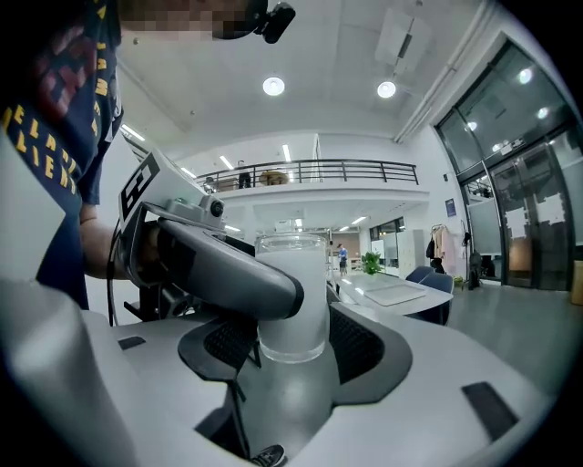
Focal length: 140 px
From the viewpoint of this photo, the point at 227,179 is 4.09 m away.
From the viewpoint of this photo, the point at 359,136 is 3.92 m away.
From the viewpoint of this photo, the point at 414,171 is 3.53 m away.
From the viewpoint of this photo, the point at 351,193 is 3.40 m away.
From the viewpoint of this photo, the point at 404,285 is 0.90 m away.
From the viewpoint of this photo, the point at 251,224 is 3.53 m away.
